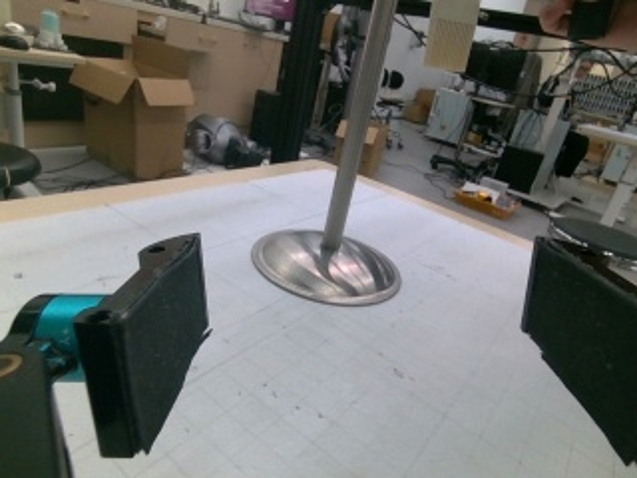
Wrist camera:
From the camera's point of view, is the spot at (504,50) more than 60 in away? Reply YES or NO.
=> YES
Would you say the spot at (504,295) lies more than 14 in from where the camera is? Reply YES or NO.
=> YES
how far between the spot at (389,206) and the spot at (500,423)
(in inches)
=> 15.8 in
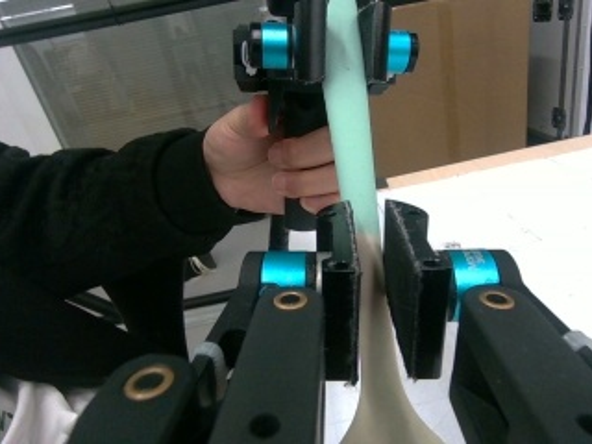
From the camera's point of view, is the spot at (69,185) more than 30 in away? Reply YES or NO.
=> NO
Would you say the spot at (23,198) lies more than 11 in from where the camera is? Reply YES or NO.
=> YES
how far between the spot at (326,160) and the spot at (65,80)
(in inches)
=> 95.0 in
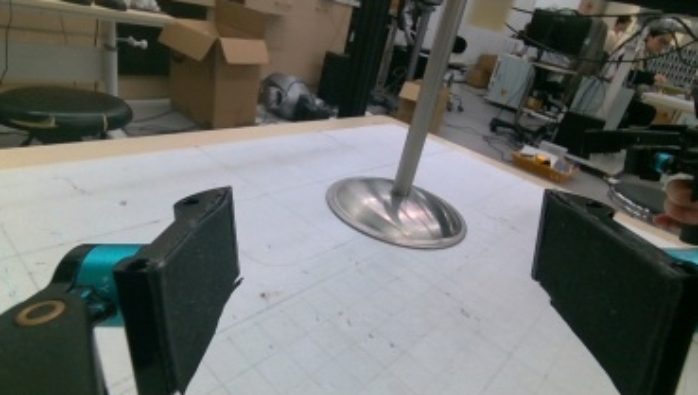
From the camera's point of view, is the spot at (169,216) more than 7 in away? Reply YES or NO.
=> YES
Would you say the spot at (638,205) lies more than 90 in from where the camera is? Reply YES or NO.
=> NO
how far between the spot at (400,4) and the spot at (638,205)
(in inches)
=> 113.8 in
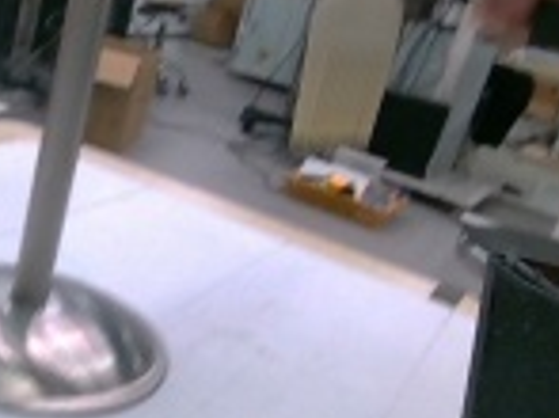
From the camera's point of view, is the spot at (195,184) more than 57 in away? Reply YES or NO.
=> YES
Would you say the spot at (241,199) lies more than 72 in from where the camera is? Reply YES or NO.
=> YES
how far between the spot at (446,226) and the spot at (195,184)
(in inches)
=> 38.1 in
